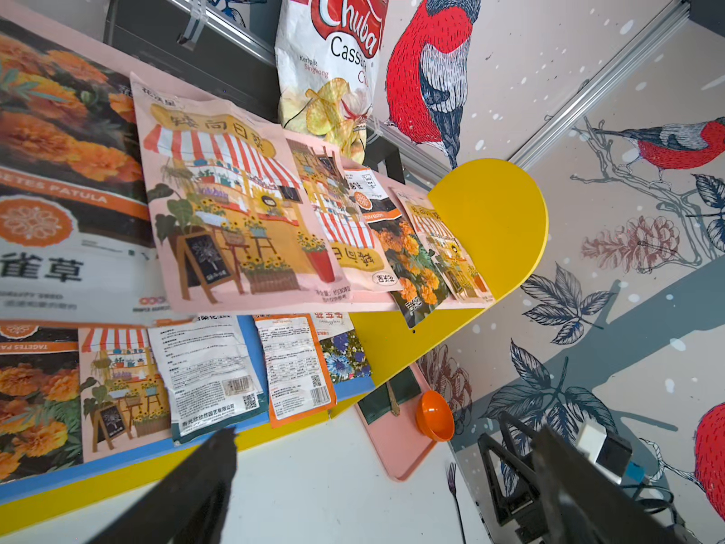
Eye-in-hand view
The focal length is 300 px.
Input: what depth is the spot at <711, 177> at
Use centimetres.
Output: 52.6 centimetres
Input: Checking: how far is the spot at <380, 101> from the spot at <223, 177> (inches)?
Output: 17.6 inches
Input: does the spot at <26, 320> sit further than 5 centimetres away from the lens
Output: yes
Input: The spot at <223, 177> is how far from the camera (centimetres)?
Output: 20.0 centimetres
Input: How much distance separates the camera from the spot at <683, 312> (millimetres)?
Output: 544 millimetres
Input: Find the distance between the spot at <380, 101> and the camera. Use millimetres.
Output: 558 millimetres
